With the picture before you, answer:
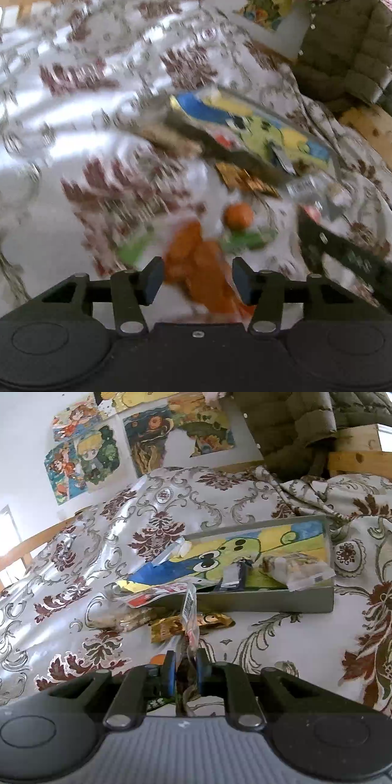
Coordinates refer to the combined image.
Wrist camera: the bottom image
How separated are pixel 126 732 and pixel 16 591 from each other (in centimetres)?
65.2

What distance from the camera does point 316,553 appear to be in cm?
33.1

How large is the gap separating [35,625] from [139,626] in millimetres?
240

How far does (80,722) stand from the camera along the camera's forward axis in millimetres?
47

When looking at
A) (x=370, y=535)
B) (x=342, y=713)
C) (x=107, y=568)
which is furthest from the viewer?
(x=107, y=568)

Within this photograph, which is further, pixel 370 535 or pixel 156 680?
pixel 370 535

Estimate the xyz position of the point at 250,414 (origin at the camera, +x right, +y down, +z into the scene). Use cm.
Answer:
(21.7, -66.4, 64.3)

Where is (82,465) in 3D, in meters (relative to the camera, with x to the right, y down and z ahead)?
(-0.644, -0.721, 1.027)

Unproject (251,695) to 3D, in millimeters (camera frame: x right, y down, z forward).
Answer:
(19, 35, 66)

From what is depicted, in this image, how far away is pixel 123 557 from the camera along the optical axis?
1.935 feet

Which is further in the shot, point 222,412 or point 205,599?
point 222,412

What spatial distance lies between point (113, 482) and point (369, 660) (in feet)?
4.23

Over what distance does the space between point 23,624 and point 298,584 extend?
47.8 centimetres

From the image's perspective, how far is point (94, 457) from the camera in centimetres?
100.6

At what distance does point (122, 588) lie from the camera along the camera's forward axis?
401mm

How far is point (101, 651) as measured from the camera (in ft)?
0.96

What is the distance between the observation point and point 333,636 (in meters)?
0.20

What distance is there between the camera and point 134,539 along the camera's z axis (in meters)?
0.61

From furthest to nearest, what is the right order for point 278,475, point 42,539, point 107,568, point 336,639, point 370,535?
point 42,539, point 278,475, point 107,568, point 370,535, point 336,639

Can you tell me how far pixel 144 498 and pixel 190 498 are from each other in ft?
0.54

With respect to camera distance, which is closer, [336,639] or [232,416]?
[336,639]

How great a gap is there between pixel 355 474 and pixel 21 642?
2.601 feet

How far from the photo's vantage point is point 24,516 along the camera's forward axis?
118.2 cm
